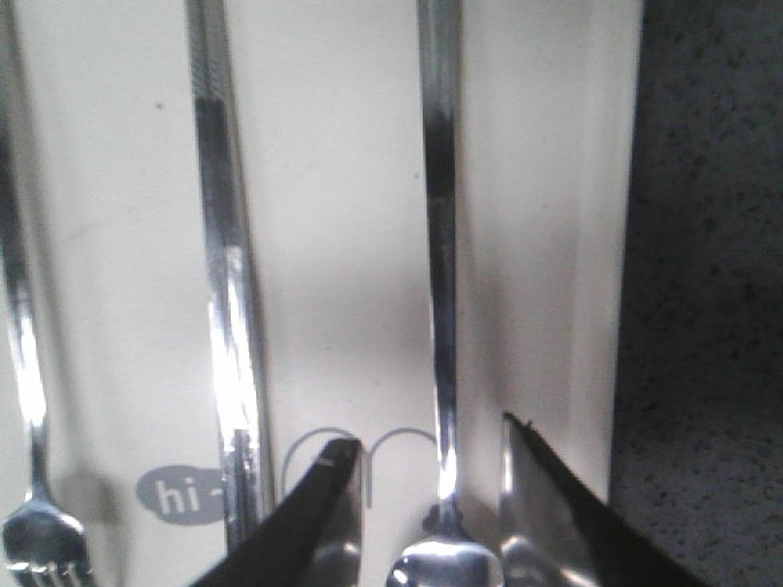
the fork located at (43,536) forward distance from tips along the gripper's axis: 4.3 cm
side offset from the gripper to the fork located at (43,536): left: 10.3 cm
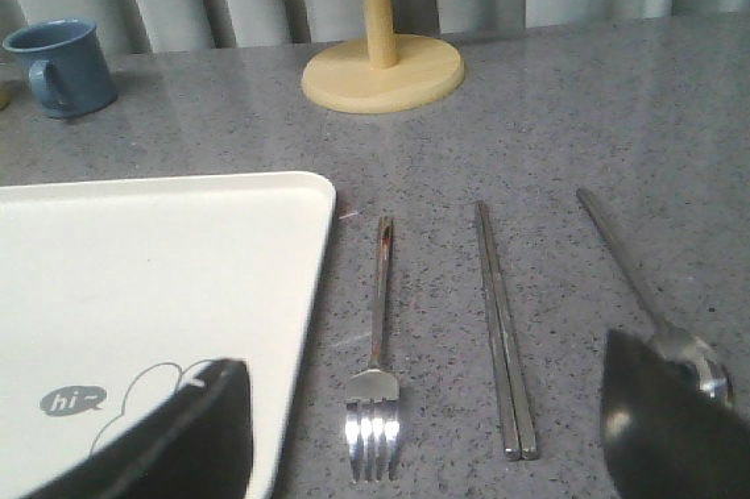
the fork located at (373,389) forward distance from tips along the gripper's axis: 15.5 cm
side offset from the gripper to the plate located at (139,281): left: 17.0 cm
